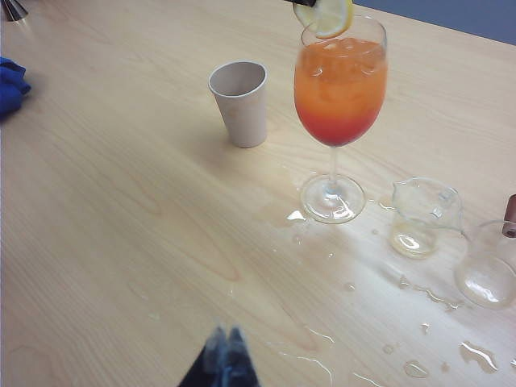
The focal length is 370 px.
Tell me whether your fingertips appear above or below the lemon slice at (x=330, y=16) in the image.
The fingertips appear below the lemon slice at (x=330, y=16) in the image.
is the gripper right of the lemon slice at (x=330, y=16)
Nope.
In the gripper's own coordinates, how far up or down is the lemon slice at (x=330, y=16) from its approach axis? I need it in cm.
The TCP, moving up or down in the tool frame to center on the lemon slice at (x=330, y=16), needs to go 4.8 cm up.
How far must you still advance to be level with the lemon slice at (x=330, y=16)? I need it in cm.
Along the gripper's pointing direction, the lemon slice at (x=330, y=16) lies ahead of the fingertips by 26.1 cm.
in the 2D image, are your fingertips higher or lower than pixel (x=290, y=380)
In the 2D image, the fingertips appear higher than pixel (x=290, y=380).
